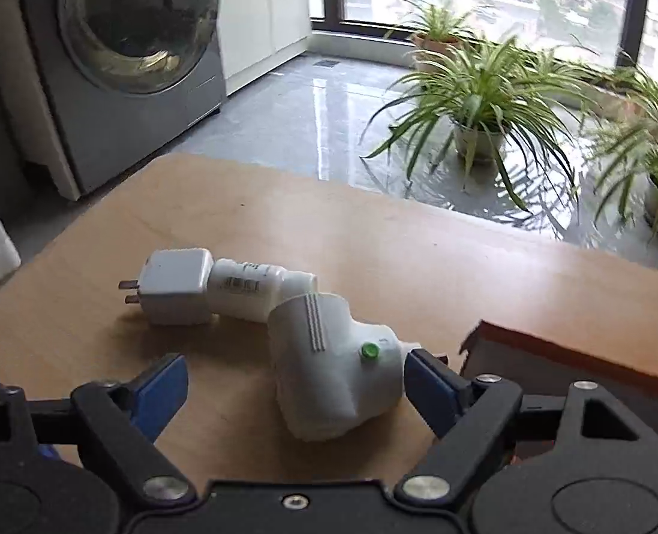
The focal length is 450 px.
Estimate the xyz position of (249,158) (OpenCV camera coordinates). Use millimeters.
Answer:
(-204, -280, 1120)

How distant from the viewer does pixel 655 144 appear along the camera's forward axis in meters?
0.753

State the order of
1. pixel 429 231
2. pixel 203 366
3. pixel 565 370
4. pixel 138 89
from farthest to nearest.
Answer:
pixel 138 89, pixel 429 231, pixel 203 366, pixel 565 370

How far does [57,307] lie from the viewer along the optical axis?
252 mm

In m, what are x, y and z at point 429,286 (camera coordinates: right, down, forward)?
(0.061, 0.012, 0.265)

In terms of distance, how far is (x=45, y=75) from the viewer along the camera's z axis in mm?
739

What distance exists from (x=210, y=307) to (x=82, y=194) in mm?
927

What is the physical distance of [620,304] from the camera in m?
0.248

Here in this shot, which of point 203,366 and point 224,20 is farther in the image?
point 224,20

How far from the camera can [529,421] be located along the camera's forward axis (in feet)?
0.282

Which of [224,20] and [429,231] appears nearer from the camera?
[429,231]

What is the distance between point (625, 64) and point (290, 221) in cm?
162.4

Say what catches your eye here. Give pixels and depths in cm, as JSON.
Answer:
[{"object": "white tube bottle", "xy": [254, 290], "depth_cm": 22.5}, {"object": "white plug charger", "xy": [176, 286], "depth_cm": 22.8}, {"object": "washing machine", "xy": [125, 6], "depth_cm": 81.9}]

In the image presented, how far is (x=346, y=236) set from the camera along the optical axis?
30.0 cm

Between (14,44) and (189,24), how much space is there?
46.4cm

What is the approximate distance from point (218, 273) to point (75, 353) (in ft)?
0.329

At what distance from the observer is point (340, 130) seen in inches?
48.55

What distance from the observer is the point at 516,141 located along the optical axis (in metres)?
0.981
